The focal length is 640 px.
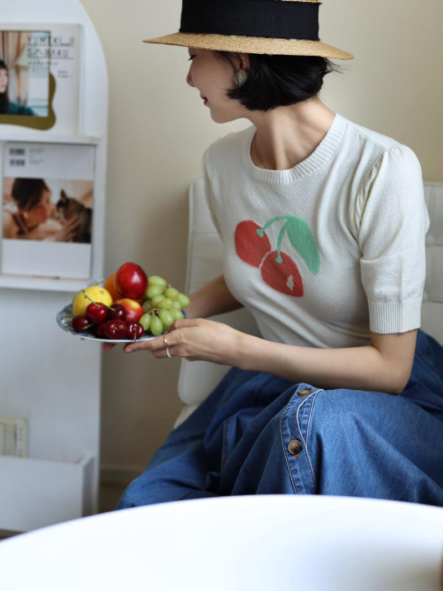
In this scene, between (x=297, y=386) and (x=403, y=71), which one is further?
(x=403, y=71)

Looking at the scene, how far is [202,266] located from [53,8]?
77 cm

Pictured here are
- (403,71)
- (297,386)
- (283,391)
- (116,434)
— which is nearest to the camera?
(297,386)

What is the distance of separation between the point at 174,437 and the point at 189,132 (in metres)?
0.83

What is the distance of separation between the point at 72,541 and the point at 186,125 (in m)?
1.42

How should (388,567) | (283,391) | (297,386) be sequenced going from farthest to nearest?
(283,391) > (297,386) > (388,567)

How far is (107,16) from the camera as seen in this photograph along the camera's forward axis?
5.62 ft

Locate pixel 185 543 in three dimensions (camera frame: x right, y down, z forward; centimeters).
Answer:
(-3, 20, 50)

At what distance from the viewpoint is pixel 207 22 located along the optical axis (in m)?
1.13

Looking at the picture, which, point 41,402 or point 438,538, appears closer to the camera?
point 438,538

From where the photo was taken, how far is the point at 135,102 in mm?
1763

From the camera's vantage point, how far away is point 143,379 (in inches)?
77.0

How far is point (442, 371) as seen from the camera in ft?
4.48

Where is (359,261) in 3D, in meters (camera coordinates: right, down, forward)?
(0.26, -0.07, 1.23)

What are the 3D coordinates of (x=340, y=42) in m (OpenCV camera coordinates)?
(0.31, -0.65, 1.64)

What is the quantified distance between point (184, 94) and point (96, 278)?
0.56 metres

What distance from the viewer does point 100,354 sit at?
71.4 inches

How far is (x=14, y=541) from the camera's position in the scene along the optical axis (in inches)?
19.5

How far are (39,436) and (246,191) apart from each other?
1033mm

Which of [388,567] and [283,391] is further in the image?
[283,391]

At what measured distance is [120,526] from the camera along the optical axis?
1.69 feet

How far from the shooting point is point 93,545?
0.49 m

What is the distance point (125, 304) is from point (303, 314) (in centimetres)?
37
